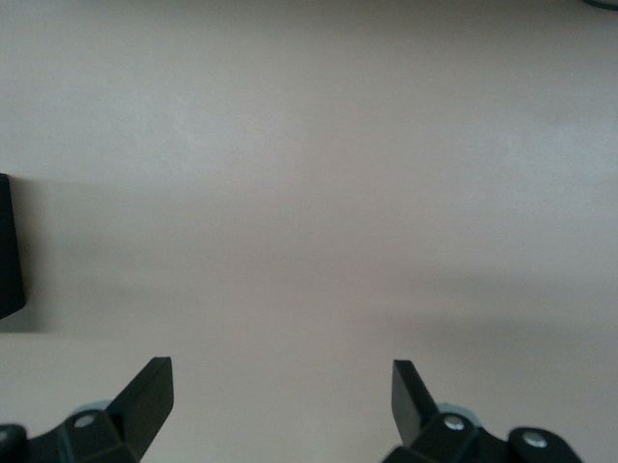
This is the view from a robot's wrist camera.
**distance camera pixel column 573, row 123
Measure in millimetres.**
It's about 525 mm away.

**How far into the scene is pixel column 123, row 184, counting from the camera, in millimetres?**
About 579 mm from the camera.

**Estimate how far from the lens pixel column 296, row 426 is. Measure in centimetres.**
I'd say 60.7 cm.

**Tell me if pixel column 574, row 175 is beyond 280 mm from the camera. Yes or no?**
Yes.

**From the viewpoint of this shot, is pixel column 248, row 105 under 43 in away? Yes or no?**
Yes.

